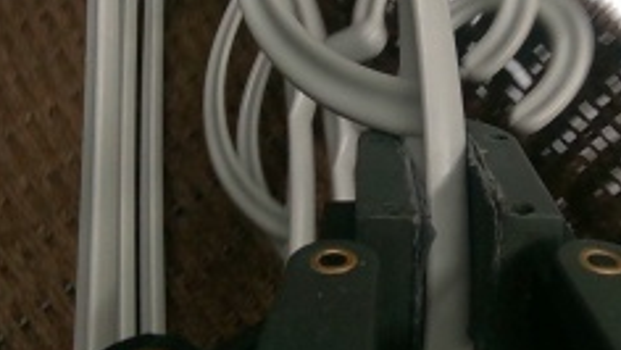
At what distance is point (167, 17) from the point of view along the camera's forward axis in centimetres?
30.6

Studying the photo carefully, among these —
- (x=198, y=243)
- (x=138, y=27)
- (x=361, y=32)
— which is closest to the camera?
(x=361, y=32)

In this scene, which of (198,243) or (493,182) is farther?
(198,243)

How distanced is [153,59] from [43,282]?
112 mm

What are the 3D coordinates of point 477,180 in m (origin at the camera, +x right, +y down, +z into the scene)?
(0.026, 0.001, 0.086)

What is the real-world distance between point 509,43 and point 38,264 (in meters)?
0.212

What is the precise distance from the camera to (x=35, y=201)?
0.269m

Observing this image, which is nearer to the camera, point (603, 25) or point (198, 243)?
point (603, 25)

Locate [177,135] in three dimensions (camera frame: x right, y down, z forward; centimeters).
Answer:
(-6.2, -1.9, 28.2)

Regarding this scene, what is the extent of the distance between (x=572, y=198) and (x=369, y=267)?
0.665 feet

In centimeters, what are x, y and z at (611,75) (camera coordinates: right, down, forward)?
(10.6, -3.5, 18.7)

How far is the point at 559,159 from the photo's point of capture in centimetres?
23.6

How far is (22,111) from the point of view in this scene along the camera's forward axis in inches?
11.21

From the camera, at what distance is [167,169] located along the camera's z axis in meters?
0.277

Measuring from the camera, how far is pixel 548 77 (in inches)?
6.69

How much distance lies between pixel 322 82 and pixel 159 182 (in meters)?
0.182

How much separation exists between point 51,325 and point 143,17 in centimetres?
15.3

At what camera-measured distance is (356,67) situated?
0.337 ft

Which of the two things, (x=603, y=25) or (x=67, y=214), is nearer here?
(x=603, y=25)

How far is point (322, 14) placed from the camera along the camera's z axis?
1.007ft

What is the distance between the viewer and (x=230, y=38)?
29.3cm

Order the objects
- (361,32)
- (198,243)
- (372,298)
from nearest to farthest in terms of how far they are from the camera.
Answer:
(372,298) < (361,32) < (198,243)

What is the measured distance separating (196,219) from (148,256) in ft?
0.082
